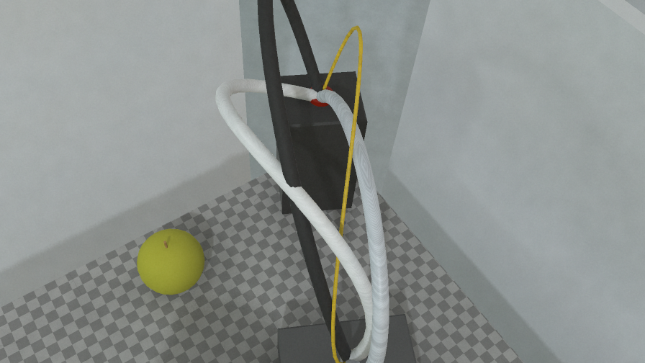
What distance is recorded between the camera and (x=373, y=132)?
5.869 feet

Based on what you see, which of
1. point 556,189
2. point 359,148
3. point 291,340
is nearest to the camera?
point 359,148

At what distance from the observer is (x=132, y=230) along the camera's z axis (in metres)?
1.084

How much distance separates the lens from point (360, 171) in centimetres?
44.0

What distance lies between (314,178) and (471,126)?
21.2 cm

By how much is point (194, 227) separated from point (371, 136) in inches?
45.66

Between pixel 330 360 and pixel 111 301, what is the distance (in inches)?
9.33

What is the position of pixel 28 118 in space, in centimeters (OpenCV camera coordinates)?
(-37.5, -8.0, 77.2)

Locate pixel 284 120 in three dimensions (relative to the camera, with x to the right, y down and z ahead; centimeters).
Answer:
(-2.6, -4.2, 41.8)

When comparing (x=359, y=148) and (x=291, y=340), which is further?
(x=291, y=340)

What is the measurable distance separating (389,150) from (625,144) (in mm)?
1217

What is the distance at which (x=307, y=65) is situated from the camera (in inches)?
22.01

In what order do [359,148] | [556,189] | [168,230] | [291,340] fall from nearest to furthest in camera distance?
1. [359,148]
2. [291,340]
3. [168,230]
4. [556,189]

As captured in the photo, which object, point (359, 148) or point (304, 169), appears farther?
point (304, 169)

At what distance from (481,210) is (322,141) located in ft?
0.963

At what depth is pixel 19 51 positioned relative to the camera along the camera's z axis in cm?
69.6

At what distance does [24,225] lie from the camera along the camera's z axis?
2.990 feet

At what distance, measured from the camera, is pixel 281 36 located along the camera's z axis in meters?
1.997

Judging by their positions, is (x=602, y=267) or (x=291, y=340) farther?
(x=602, y=267)

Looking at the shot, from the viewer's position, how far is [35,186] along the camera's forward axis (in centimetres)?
86.6

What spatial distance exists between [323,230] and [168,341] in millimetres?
261

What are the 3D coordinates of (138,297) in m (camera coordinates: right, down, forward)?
(-0.189, 0.119, 0.620)

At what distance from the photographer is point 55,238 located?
3.194 ft
